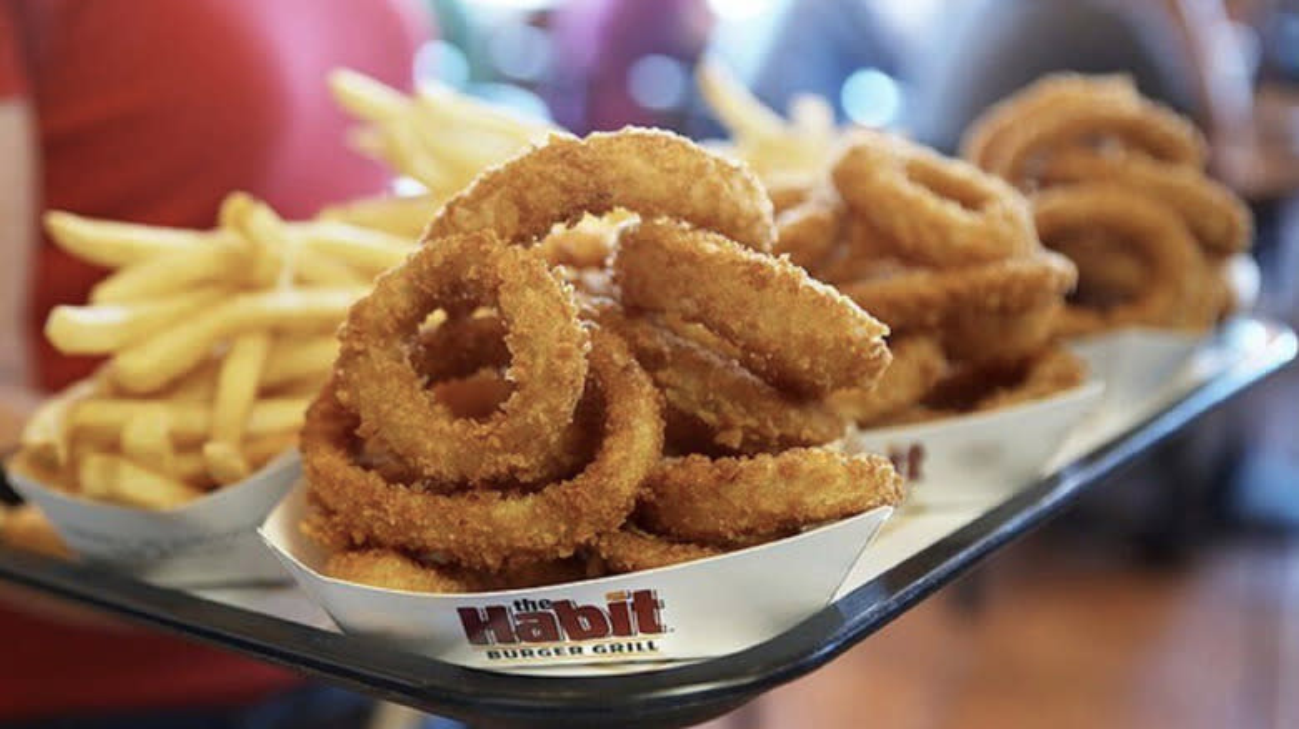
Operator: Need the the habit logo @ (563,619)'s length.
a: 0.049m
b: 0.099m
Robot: a
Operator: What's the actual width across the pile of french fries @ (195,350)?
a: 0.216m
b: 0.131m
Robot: b
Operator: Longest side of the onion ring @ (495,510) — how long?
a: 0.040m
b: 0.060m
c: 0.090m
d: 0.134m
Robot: c
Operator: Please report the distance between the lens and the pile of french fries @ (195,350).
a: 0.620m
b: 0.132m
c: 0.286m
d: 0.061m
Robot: a
